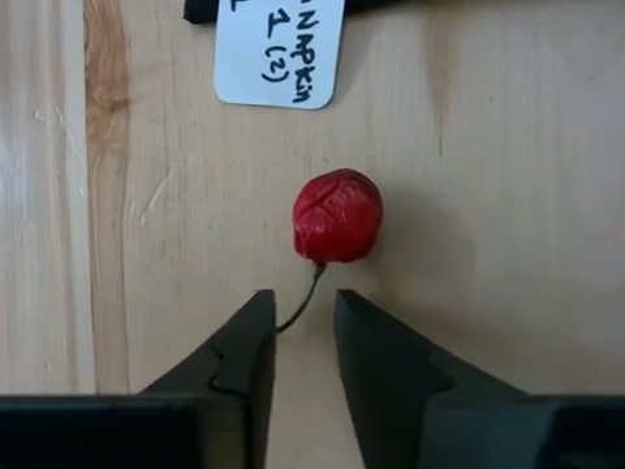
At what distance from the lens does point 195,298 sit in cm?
12.3

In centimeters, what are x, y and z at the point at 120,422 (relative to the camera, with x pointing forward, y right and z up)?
(3.3, -1.6, -1.6)

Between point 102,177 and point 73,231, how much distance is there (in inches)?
0.78

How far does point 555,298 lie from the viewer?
10.9 centimetres

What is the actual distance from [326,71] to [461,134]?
4.0cm

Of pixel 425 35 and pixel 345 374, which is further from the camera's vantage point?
pixel 425 35

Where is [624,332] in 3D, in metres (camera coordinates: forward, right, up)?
(0.106, 0.074, -0.023)

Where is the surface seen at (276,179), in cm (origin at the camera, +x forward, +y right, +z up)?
(12.0, -1.0, 1.6)

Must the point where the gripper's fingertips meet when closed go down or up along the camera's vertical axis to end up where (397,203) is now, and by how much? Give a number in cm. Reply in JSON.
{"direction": "up", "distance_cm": 2.8}

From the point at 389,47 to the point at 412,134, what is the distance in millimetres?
25

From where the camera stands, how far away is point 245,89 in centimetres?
12.1

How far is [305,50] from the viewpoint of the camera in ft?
0.38

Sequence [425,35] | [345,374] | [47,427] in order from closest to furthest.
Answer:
[47,427], [345,374], [425,35]

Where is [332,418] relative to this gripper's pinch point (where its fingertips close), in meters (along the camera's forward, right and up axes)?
(0.006, 0.006, -0.030)

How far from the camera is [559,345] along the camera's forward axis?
0.11 meters

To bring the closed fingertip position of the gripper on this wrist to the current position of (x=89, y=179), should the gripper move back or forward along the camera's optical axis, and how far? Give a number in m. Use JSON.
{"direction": "forward", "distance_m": 0.019}

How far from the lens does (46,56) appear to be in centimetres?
13.3

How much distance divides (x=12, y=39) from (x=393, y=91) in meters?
0.13

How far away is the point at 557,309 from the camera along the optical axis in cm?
10.9

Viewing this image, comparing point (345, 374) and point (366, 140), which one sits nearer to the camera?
point (345, 374)

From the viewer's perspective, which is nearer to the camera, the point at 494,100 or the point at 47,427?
the point at 47,427

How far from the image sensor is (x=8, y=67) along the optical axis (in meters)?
0.14

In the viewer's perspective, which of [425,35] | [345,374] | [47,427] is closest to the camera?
[47,427]

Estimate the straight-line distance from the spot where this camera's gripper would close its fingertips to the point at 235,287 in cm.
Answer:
2.5

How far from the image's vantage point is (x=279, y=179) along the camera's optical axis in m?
0.12

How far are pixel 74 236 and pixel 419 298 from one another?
0.350ft

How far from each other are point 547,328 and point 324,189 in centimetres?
6.5
